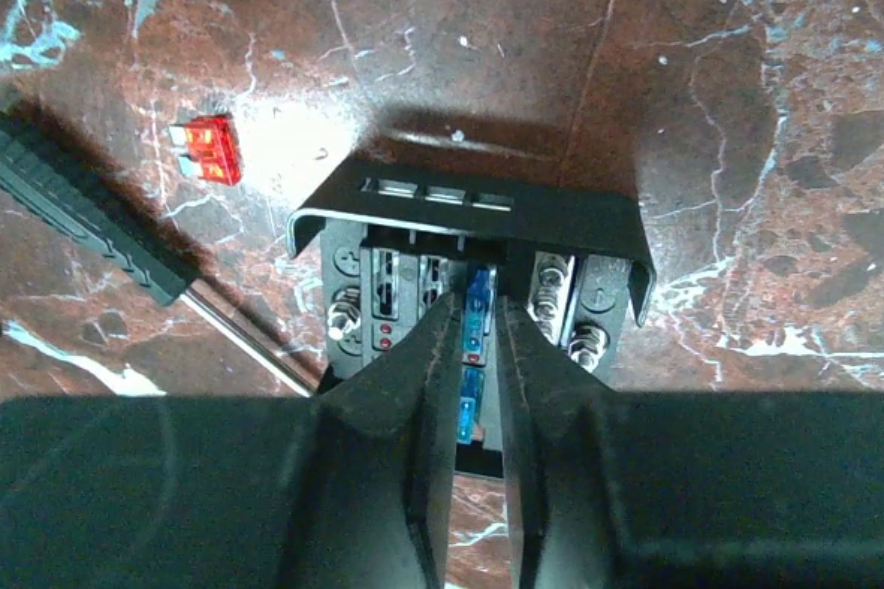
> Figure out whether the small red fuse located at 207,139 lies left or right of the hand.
Easy: left.
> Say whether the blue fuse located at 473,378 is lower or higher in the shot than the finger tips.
In the shot, the blue fuse located at 473,378 appears lower than the finger tips.
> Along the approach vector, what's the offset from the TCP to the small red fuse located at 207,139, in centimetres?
It's 4.4 centimetres.
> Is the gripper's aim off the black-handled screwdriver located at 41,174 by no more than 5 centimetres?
No.
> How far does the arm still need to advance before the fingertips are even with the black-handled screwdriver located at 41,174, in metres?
0.037 metres or so.
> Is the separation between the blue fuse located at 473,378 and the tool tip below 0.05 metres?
Yes.
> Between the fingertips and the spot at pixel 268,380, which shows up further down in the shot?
In the shot, the spot at pixel 268,380 appears further down.
